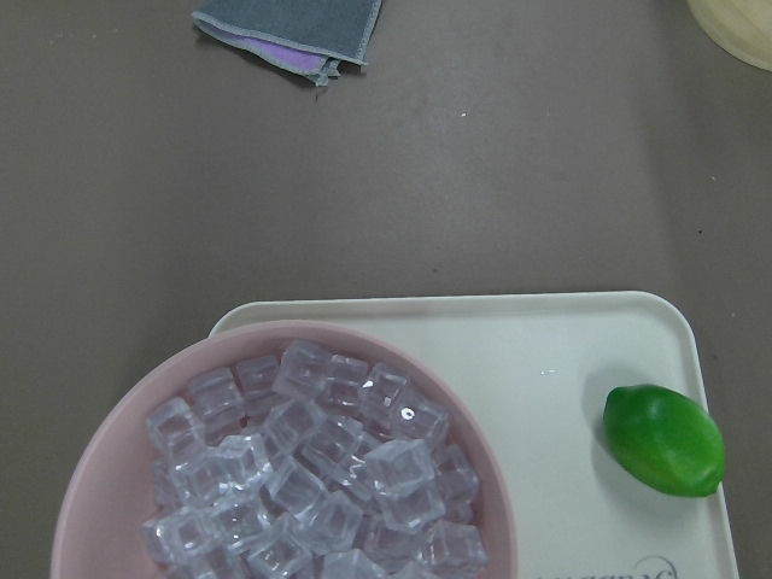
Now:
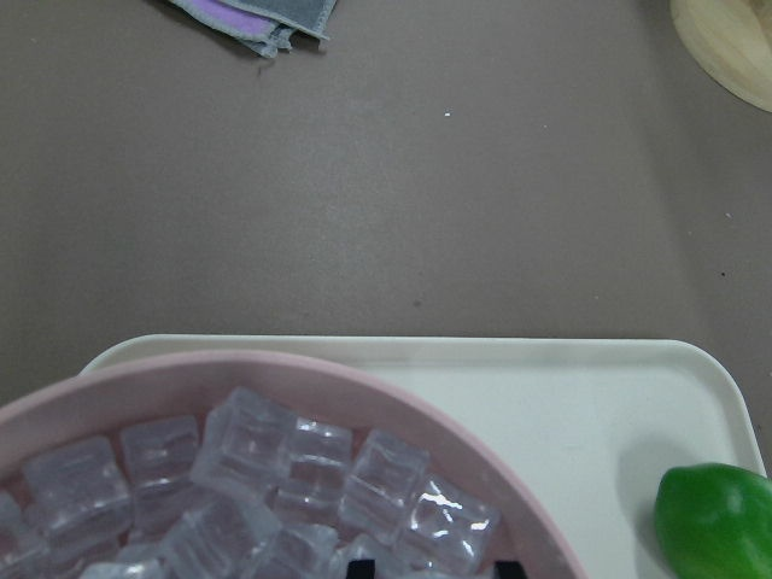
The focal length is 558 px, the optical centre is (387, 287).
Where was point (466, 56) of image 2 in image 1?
[481, 58]
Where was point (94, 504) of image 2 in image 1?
[224, 403]
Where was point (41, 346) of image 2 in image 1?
[187, 311]
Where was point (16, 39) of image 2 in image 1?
[147, 94]
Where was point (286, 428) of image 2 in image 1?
[326, 362]
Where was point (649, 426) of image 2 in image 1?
[614, 357]
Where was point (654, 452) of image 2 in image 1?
[616, 377]
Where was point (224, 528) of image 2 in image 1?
[295, 418]
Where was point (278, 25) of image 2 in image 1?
[327, 59]
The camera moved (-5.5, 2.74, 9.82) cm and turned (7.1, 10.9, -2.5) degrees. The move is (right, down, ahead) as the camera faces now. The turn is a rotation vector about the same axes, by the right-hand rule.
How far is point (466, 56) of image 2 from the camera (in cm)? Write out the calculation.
In image 1: (481, 58)
Lens distortion: small
With the camera's turn undone = (481, 58) rotated by (-7.1, -10.9, 2.5) degrees = (380, 140)
Shift in x = 380 - 466 = -86 px
Pixels from centre = 380 - 387 = -7 px
Depth = (focal length · move right - pixels from centre · move ahead) / shift = (558 · (-5.5) - (-7) · 9.82) / (-86) = (-3069 - (-68.74)) / (-86) = -3000.26 / (-86) = 34.9 cm
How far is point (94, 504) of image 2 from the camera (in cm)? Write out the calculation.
In image 1: (224, 403)
Lens distortion: small
With the camera's turn undone = (224, 403) rotated by (-7.1, -10.9, 2.5) degrees = (85, 480)
Shift in y = 480 - 504 = -24 px
Pixels from centre = 480 - 287 = 193 px
Depth = (focal length · move down - pixels from centre · move ahead) / shift = (558 · 2.74 - 193 · 9.82) / (-24) = (1528.92 - 1895.26) / (-24) = -366.34 / (-24) = 15.3 cm
